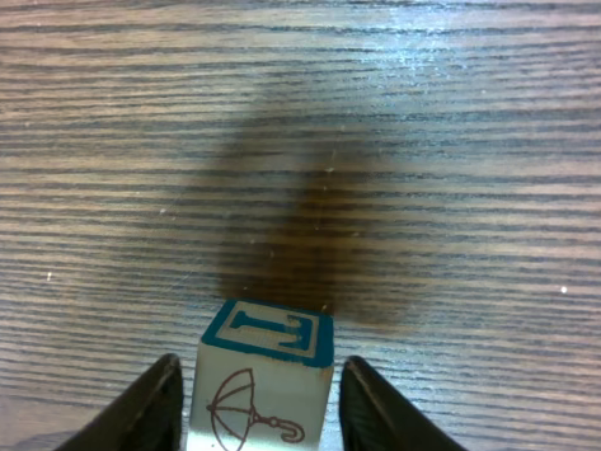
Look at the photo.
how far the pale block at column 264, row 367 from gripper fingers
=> 14 millimeters
